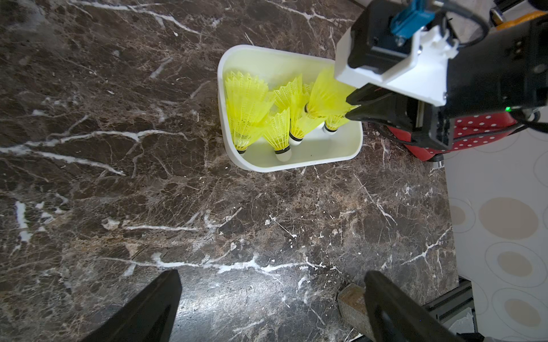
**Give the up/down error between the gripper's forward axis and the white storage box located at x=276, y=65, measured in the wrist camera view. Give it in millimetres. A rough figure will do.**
up: 90

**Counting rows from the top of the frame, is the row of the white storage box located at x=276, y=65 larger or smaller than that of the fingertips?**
smaller

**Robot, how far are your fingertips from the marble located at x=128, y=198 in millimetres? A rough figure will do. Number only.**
224

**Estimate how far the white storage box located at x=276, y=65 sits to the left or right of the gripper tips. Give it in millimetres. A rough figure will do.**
right: 9

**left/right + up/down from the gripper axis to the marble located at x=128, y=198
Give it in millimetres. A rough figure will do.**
left: 174; down: 46

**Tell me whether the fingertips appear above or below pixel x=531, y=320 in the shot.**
above

